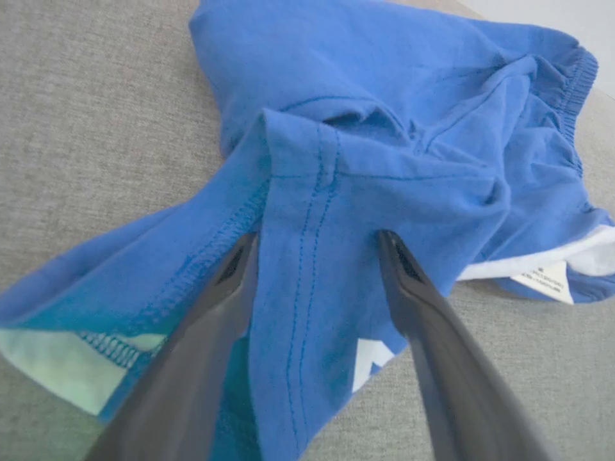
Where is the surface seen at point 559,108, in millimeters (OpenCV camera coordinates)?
(173, -84, 206)

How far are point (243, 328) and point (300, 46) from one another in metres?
0.10

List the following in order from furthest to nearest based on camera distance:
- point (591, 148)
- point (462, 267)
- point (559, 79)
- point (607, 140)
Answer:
point (607, 140) → point (591, 148) → point (559, 79) → point (462, 267)

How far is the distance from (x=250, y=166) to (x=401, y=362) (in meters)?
0.10

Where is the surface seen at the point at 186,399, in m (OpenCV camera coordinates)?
(-0.023, 0.032, 0.060)

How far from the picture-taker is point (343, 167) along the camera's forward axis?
0.309ft

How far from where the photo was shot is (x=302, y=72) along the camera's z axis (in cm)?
10.3

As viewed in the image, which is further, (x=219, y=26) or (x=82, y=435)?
(x=219, y=26)

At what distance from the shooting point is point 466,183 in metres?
0.10

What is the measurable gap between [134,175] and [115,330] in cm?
5.3

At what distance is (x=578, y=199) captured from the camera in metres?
0.16

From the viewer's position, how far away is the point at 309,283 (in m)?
0.10

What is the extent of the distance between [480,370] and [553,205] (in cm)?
12.6

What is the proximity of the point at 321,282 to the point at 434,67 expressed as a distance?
0.12 metres

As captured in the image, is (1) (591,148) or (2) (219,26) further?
(1) (591,148)

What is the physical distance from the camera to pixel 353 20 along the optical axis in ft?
0.41

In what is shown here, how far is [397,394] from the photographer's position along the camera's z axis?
129 millimetres

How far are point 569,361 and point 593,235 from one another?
0.09 metres

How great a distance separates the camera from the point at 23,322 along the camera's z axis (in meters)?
0.08

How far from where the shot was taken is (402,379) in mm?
131

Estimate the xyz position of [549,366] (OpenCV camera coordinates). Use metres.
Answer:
(0.132, 0.075, 0.169)

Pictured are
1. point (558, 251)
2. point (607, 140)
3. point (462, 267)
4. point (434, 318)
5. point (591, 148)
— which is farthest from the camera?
point (607, 140)

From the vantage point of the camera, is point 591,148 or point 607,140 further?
point 607,140
